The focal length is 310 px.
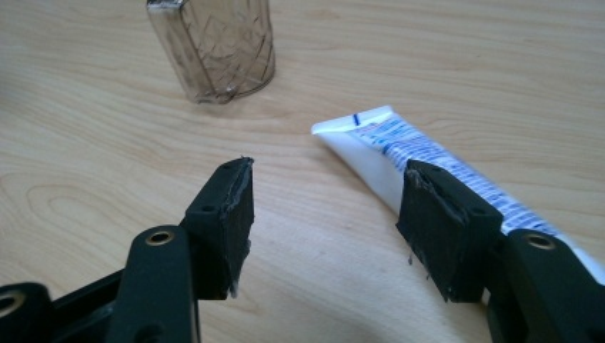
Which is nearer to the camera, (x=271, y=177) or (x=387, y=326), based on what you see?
(x=387, y=326)

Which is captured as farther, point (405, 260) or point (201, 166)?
point (201, 166)

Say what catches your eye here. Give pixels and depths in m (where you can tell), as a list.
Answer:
- glass tumbler (214,46)
- toothpaste tube (400,153): 0.155 m

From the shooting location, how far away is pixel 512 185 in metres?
0.176

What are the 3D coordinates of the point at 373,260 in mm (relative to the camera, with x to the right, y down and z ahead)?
(35, 44, 152)

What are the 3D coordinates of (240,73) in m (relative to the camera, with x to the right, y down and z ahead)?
(-0.046, -0.072, 0.230)

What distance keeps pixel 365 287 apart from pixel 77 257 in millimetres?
151

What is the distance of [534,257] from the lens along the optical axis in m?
0.061

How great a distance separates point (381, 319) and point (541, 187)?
0.395 ft

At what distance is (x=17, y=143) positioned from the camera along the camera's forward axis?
0.230 m

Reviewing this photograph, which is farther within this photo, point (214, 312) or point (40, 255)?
point (40, 255)

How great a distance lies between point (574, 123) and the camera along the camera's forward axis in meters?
0.204

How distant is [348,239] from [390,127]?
7.1cm

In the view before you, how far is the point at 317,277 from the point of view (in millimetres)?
149

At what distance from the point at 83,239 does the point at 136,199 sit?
34mm

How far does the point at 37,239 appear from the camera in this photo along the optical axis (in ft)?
0.569

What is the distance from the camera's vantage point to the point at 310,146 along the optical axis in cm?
20.5

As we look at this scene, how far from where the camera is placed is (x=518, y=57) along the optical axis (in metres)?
0.257
